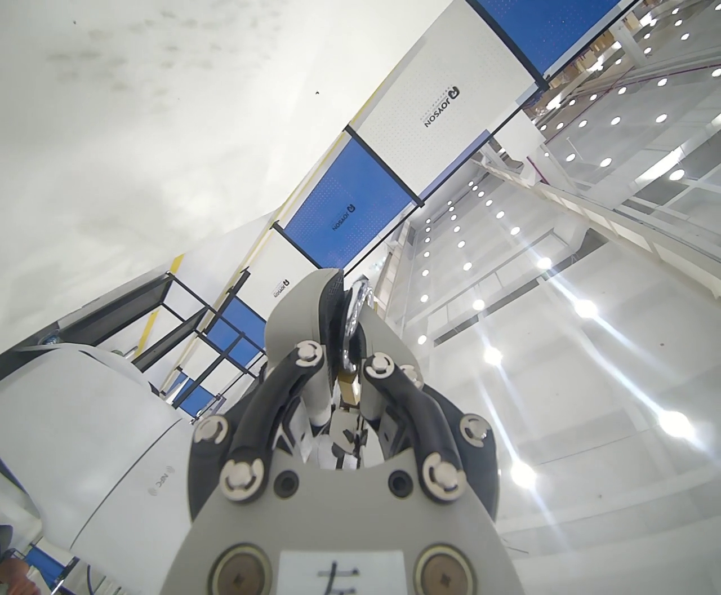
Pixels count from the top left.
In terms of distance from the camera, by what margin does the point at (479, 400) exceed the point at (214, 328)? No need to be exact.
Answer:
3.3 meters
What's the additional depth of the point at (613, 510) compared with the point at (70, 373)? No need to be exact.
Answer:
4.6 meters
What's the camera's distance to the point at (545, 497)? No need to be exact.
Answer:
6.1 meters
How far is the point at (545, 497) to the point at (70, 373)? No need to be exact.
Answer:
8.9 meters
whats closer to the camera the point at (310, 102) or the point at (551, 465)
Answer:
the point at (310, 102)
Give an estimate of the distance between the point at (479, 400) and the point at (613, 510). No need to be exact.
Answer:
3.7 meters
